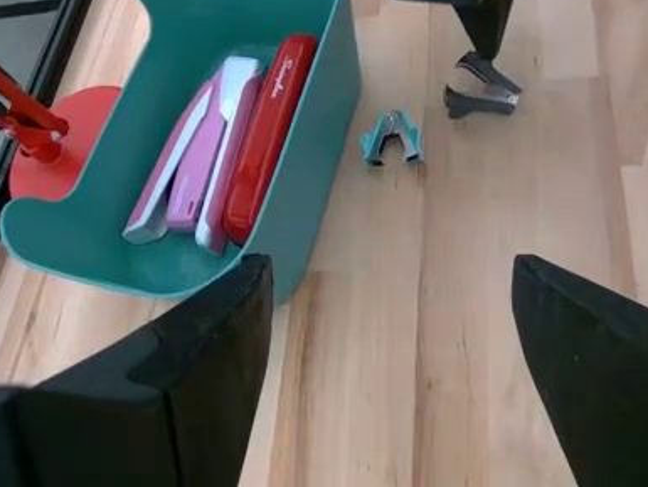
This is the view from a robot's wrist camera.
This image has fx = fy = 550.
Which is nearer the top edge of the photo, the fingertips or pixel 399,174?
Pixel 399,174 is nearer the top of the photo than the fingertips.

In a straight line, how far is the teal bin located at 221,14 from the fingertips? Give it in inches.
The fingertips are 16.5 in from the teal bin located at 221,14.

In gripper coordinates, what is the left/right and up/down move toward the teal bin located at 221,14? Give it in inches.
The sideways and vertical offset from the gripper's axis to the teal bin located at 221,14 is 4.8 in left and 1.4 in up.

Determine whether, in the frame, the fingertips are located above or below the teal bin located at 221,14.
In the frame, the fingertips are below the teal bin located at 221,14.

